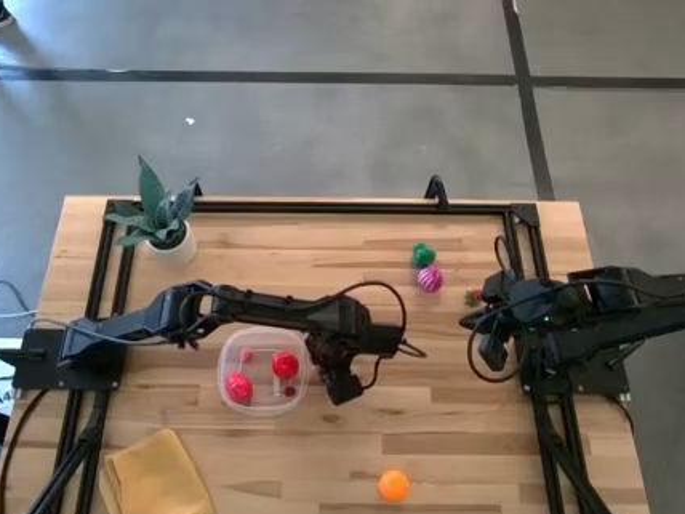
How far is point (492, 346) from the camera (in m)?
0.769
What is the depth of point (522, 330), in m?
0.792
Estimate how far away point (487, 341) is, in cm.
77.6
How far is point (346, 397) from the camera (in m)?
0.915
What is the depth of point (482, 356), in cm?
77.8
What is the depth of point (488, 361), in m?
0.779
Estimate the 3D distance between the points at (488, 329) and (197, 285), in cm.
46.6
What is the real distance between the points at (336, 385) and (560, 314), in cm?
39.7
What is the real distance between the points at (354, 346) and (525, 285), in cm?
26.7
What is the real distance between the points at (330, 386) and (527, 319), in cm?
35.3
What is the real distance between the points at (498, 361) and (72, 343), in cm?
72.1
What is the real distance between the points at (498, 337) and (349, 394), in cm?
28.2
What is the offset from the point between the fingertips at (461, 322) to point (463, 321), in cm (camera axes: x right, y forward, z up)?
-0.1, -1.3, 0.4
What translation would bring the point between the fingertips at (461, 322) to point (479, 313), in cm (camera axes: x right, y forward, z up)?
2.0, -3.3, 1.8
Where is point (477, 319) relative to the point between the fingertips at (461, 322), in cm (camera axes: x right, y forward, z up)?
1.5, -4.1, 0.8
